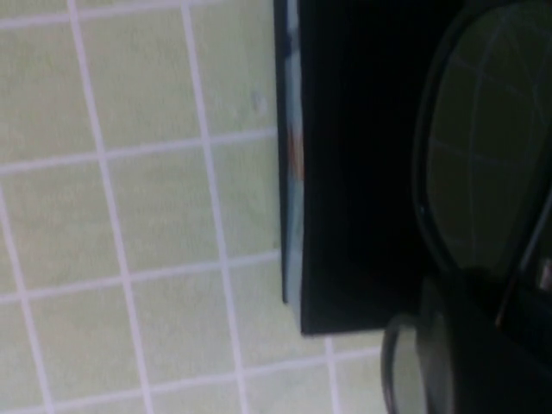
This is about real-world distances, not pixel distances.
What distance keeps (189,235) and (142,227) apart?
0.060 feet

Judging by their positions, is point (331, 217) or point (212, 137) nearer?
point (331, 217)

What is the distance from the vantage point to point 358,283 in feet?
0.608

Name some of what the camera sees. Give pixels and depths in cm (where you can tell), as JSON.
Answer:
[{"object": "lens", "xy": [484, 147]}, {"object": "dark case", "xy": [353, 173], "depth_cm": 17.8}]

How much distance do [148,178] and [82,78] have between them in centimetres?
4.2

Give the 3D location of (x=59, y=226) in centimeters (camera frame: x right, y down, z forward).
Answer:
(-8.2, 0.3, 20.2)

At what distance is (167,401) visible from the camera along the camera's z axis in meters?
0.222

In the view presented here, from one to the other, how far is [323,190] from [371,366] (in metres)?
0.097

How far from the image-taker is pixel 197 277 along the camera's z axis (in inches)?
8.37

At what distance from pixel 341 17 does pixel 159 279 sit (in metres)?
0.119

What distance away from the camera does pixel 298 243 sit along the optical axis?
187 millimetres

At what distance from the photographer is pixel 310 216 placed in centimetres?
17.9

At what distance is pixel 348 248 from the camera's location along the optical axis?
0.183m

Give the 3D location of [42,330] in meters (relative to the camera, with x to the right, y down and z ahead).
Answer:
(-0.092, 0.045, 0.209)

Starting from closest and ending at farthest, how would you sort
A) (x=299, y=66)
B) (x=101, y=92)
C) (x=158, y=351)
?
(x=299, y=66)
(x=101, y=92)
(x=158, y=351)

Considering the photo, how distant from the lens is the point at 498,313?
0.096 meters

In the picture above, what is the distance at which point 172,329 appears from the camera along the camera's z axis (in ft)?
0.708

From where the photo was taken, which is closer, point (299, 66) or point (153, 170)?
point (299, 66)
